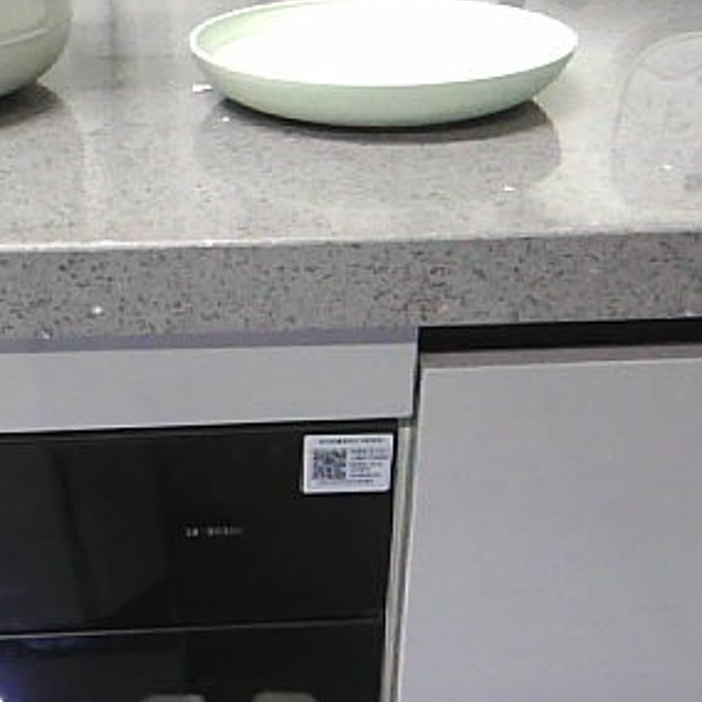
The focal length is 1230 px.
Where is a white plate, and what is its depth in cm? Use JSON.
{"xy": [339, 60], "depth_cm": 68.0}
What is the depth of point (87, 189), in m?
0.526
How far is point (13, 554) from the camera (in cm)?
55.8
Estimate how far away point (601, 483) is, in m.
0.548
